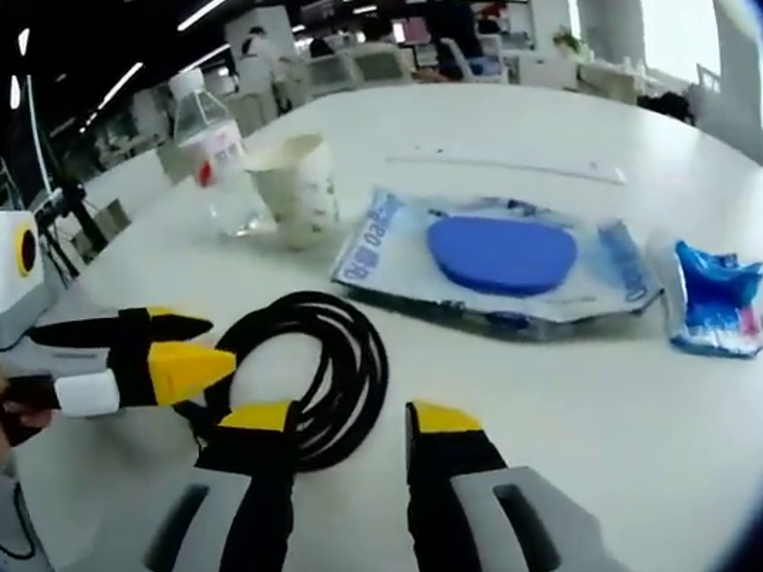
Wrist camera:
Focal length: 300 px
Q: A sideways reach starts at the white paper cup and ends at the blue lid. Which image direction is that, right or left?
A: right
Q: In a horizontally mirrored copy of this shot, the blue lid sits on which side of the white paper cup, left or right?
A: left
